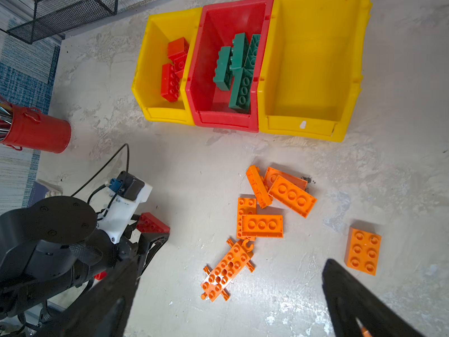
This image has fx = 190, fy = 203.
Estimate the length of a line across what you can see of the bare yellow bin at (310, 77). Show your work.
True span ≈ 11.9 cm
Edges: (263, 59), (360, 72)
Span in pixels = √((360 - 263)² + (72 - 59)²) = 98 px
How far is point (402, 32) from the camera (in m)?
0.280
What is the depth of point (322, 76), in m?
0.308
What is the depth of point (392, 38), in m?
0.283
